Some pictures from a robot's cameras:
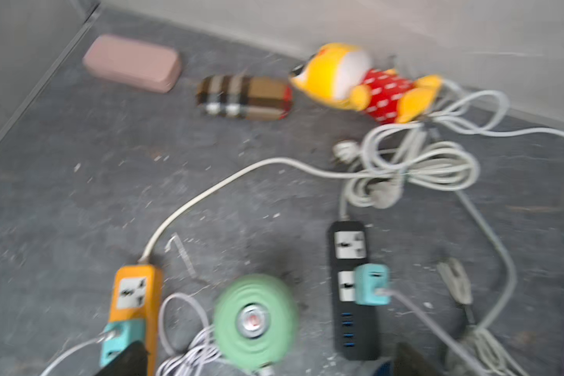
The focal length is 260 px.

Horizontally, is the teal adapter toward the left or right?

Right

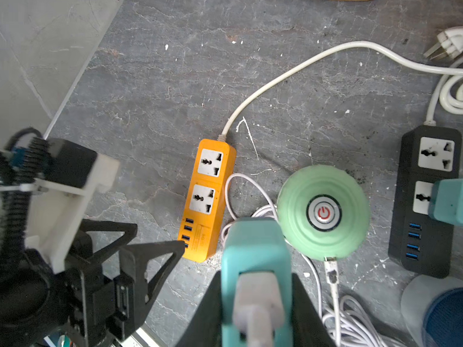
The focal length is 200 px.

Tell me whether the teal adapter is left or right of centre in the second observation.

Right

